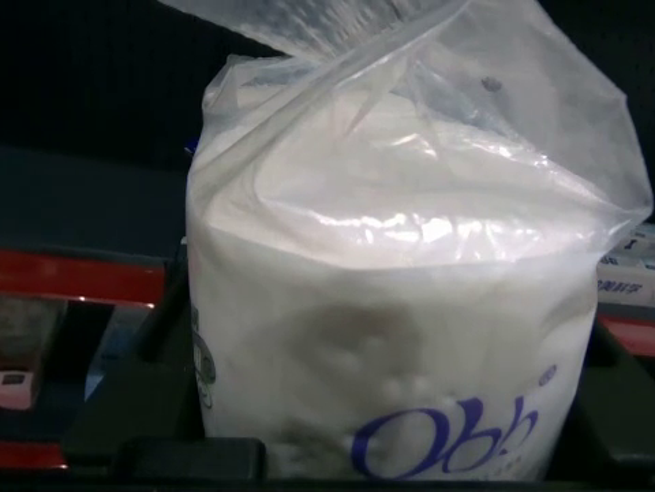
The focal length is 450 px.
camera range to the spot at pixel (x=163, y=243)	41cm
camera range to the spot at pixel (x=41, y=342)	69cm
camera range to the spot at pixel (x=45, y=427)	66cm
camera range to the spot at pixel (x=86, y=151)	49cm
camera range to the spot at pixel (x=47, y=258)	37cm
